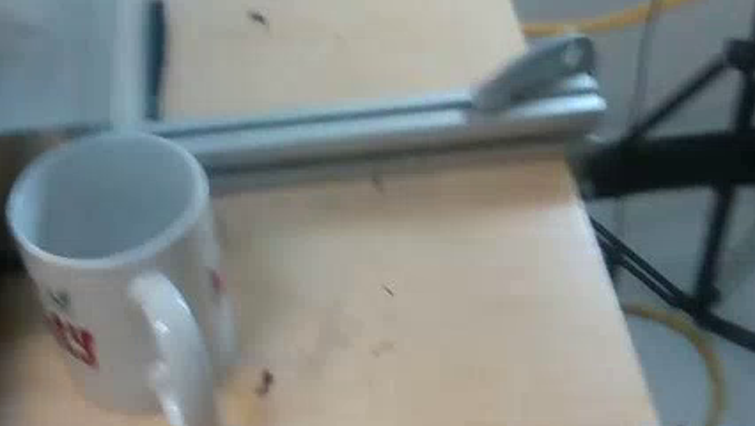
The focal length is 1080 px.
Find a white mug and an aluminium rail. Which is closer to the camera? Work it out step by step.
White mug: at (121, 272), depth: about 41.6 cm
Aluminium rail: at (365, 128), depth: about 55.7 cm
Comparison: 41.6 < 55.7
Closer: white mug
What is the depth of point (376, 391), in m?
0.47
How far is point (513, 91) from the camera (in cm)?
55.1
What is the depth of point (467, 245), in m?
0.53
